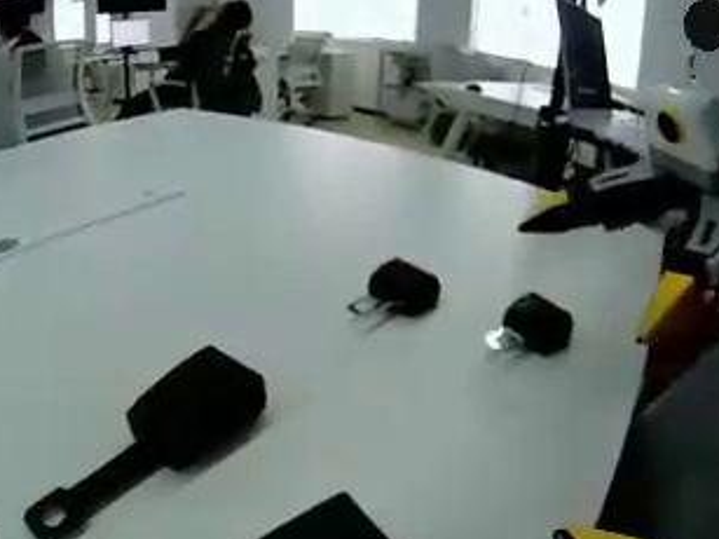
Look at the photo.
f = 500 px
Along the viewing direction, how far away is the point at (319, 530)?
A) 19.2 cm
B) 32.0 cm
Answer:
A
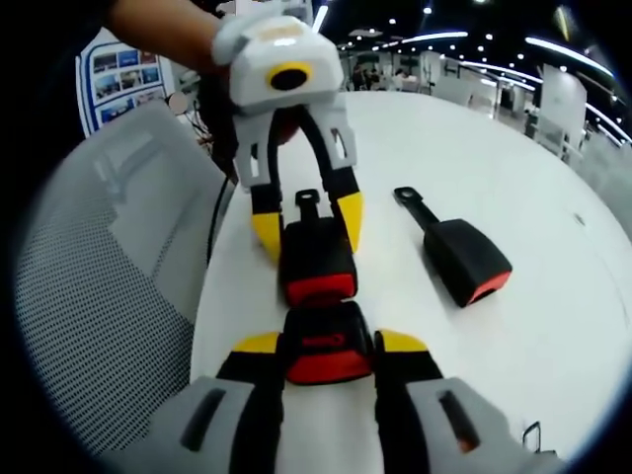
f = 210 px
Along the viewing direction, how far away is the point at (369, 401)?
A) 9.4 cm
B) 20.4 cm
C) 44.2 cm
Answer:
A
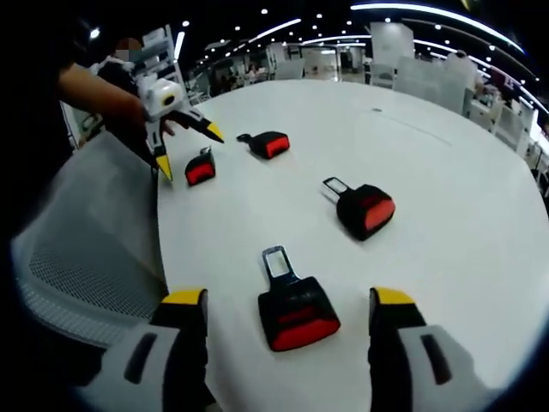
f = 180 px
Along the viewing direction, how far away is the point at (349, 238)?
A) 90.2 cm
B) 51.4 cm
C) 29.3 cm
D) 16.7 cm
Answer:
D
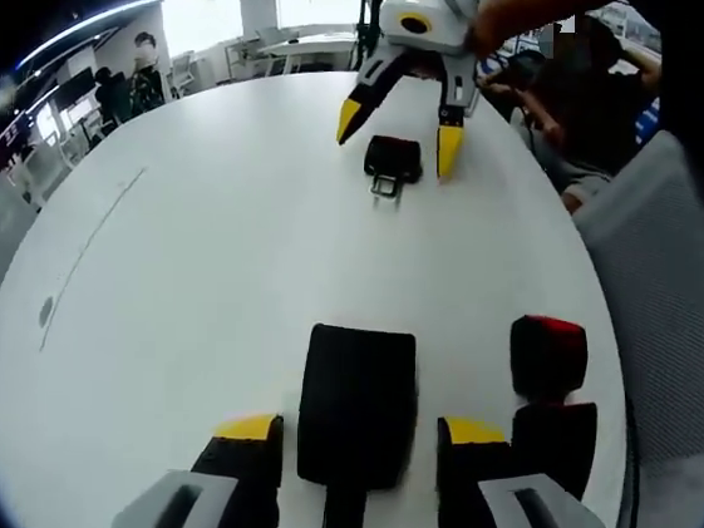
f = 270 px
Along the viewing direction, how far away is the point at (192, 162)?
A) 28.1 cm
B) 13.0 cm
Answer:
A
